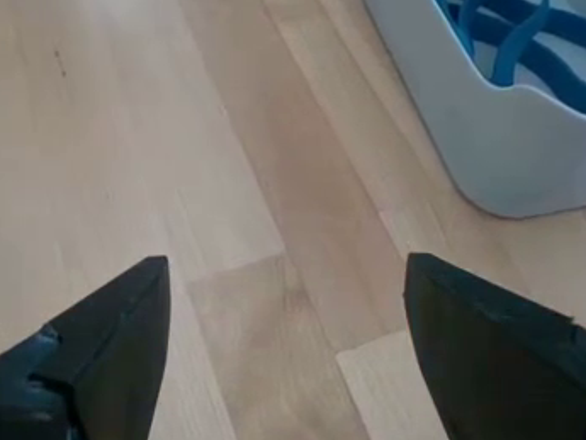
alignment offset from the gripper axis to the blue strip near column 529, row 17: 16 centimeters to the right, then 4 centimeters up
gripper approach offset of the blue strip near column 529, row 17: 23 centimeters
